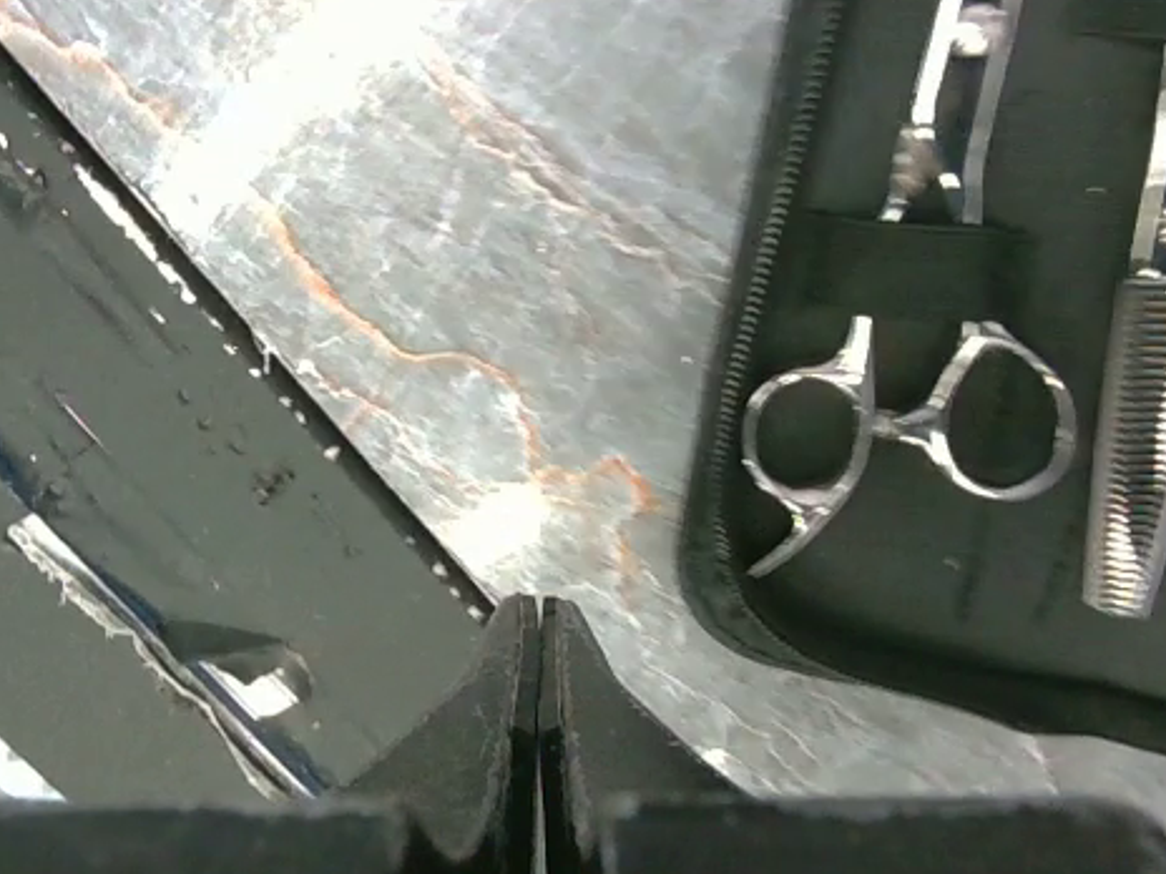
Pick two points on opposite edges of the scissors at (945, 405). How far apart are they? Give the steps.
Physical span ≈ 5.7 cm
Edges: (744, 464), (1056, 374)
Span in pixels = √((1056 - 744)² + (464 - 374)²) = 325 px
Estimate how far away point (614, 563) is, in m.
0.200
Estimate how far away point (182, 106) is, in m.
0.177
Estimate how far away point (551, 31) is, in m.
0.165
